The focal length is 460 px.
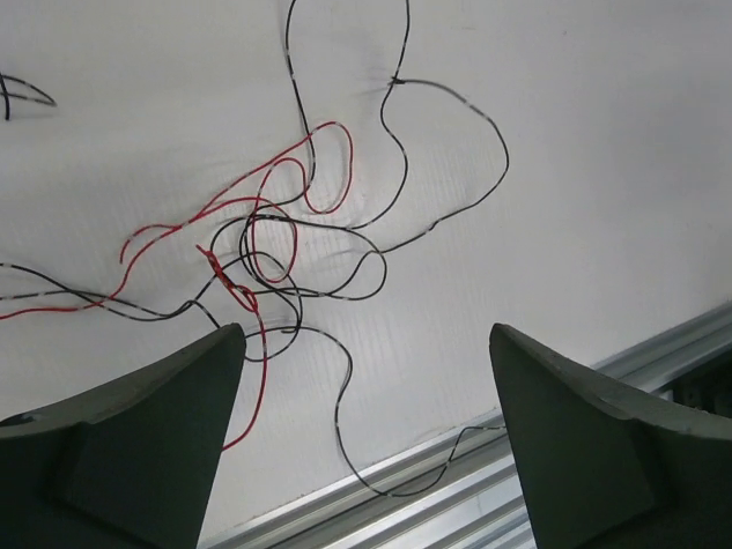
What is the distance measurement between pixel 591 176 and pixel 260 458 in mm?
318

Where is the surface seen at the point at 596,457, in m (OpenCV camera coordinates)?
(0.040, 0.032, 0.078)

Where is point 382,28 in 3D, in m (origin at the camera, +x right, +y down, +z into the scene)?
(0.009, -0.152, 0.279)

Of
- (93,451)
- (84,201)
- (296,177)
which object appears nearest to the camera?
(93,451)

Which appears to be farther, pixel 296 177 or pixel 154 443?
pixel 296 177

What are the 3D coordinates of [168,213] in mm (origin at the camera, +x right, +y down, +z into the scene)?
(-108, -33, 242)

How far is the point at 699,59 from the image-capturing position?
38.6 cm

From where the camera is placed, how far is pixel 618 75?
0.35 metres

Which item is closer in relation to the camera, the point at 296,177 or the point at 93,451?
the point at 93,451

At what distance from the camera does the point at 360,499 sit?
12.07 inches

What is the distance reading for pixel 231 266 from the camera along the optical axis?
0.843 feet

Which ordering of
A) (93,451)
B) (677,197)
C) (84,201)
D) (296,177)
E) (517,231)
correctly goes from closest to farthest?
1. (93,451)
2. (84,201)
3. (296,177)
4. (517,231)
5. (677,197)

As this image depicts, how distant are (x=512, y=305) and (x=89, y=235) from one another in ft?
0.91

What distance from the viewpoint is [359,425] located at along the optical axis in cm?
29.9

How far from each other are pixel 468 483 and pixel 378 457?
0.08 m

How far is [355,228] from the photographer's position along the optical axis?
283 mm

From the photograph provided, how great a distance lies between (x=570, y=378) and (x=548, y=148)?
0.926 feet

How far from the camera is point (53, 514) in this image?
0.06 meters

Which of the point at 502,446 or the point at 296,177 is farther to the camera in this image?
the point at 502,446

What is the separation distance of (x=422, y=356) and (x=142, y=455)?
0.797ft

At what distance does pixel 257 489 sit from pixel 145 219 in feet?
0.58

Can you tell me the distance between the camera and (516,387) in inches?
4.77

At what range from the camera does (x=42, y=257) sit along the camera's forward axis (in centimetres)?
22.3
